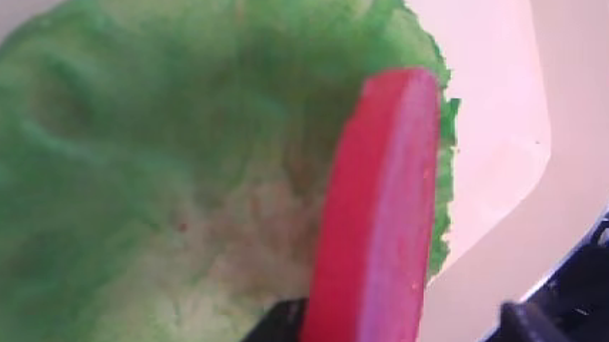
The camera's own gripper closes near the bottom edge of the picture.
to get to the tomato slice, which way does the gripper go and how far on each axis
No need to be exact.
Left by 0.01 m, up by 0.02 m, back by 0.02 m
